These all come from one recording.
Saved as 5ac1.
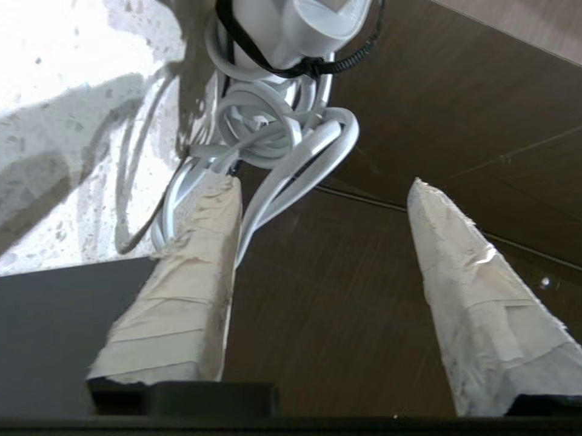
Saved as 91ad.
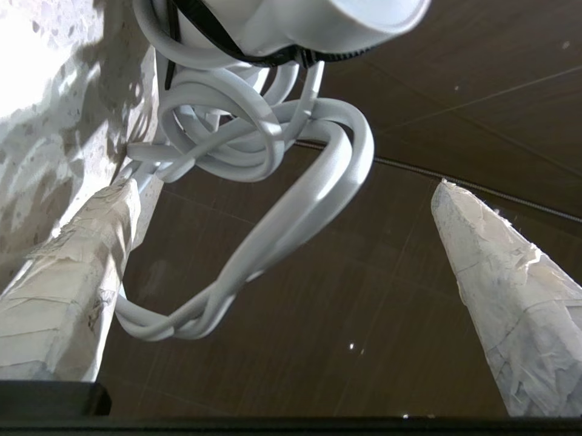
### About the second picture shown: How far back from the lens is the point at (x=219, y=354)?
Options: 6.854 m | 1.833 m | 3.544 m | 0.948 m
0.948 m

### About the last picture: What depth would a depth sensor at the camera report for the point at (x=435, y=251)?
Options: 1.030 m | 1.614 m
1.030 m

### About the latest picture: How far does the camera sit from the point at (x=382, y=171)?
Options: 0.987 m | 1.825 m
0.987 m

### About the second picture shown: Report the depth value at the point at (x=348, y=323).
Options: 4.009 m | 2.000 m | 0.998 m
0.998 m

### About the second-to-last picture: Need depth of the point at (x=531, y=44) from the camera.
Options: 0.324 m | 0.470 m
0.324 m

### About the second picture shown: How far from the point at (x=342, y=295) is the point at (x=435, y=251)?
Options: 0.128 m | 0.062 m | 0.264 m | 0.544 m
0.264 m

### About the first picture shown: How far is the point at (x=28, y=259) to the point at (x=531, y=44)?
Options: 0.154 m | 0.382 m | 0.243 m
0.382 m

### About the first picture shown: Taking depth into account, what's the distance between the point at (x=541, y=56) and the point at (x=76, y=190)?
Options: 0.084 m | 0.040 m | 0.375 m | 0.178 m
0.375 m

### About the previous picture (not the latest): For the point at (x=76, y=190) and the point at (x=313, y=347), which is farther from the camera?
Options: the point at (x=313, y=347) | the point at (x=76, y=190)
the point at (x=313, y=347)

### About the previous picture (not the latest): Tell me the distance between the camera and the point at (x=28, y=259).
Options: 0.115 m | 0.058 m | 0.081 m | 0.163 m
0.115 m

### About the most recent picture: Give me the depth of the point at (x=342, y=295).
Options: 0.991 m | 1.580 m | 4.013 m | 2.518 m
0.991 m

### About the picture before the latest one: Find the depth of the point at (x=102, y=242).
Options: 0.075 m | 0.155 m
0.155 m

